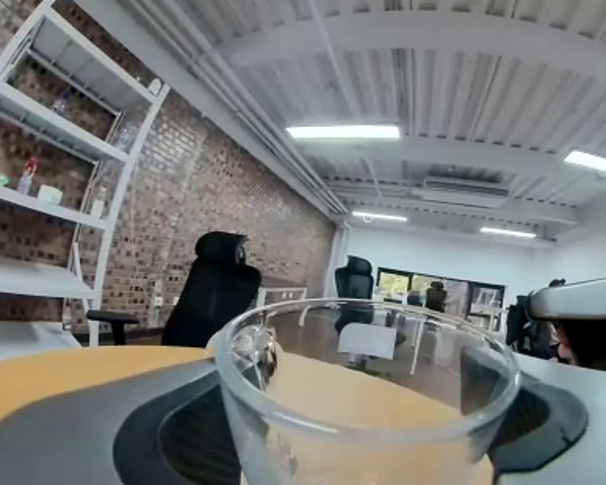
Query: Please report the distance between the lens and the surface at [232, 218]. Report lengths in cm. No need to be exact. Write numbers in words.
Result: Three hundred five centimetres.
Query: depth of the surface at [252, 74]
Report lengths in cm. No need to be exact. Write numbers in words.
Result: Two hundred thirty-four centimetres.
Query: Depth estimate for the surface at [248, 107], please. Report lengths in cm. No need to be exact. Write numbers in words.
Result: Two hundred thirty-eight centimetres.
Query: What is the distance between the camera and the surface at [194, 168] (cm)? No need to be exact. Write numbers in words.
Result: Two hundred forty-two centimetres.
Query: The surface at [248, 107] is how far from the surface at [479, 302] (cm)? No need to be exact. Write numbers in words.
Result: Five hundred ninety-six centimetres.
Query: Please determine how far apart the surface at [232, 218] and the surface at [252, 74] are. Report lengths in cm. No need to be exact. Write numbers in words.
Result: One hundred seventy-two centimetres.
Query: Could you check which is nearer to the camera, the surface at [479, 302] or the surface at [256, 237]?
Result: The surface at [256, 237].
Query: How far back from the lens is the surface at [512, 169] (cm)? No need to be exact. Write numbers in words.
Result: Two hundred five centimetres.
